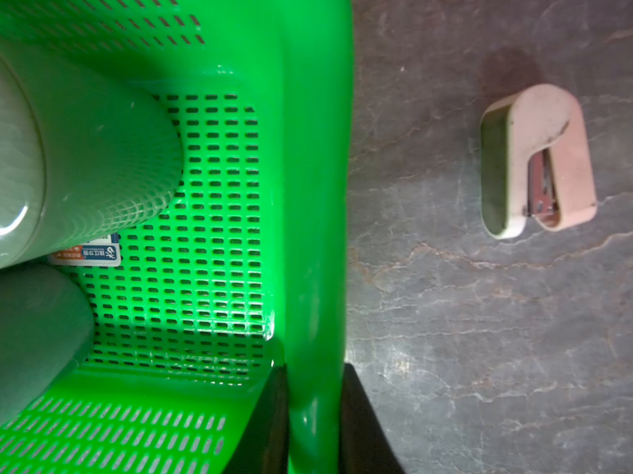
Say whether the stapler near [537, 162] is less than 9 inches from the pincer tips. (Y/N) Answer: Y
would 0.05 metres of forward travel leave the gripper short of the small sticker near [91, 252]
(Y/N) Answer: Y
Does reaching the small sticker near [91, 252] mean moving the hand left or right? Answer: Left
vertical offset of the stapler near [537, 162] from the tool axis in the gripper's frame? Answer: 2.2 inches up
